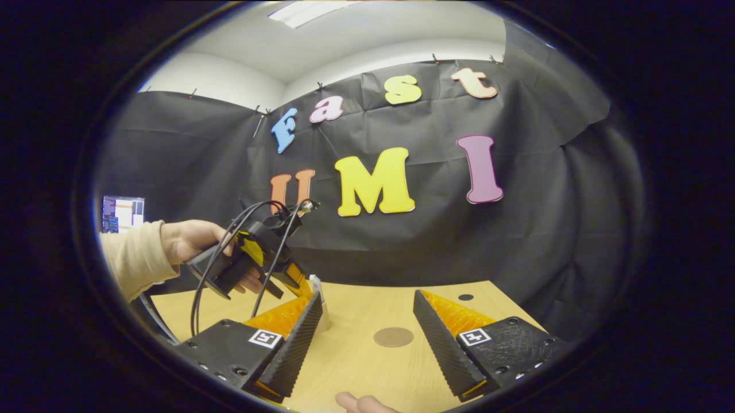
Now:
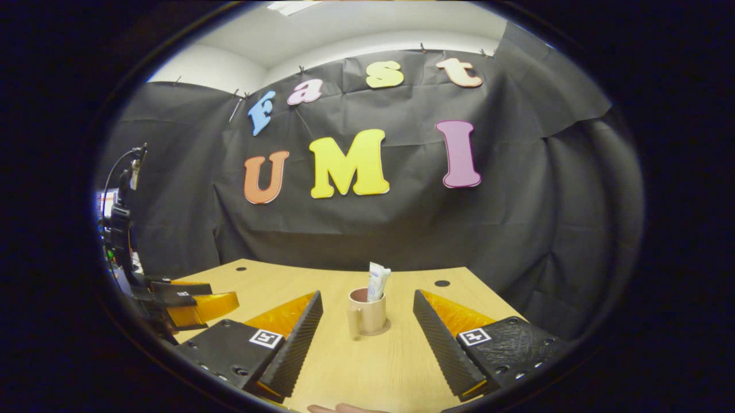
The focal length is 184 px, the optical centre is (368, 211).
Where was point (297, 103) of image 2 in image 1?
[320, 121]
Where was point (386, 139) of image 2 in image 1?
[410, 157]
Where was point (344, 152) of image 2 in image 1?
[370, 171]
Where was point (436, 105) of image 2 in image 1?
[455, 120]
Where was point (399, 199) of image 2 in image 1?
[425, 216]
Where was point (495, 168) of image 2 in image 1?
[516, 180]
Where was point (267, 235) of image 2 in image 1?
[295, 251]
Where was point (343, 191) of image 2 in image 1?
[370, 210]
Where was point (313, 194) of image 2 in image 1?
[341, 212]
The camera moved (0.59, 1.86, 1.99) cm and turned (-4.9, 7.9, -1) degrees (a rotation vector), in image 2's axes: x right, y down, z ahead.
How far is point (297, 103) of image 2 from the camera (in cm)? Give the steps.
Match in image 1: (320, 121)
Lens distortion: too large to triangulate
Estimated depth ~ 86.0 cm
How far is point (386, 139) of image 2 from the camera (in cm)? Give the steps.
Match in image 1: (410, 157)
Lens distortion: too large to triangulate
Estimated depth ~ 72.5 cm
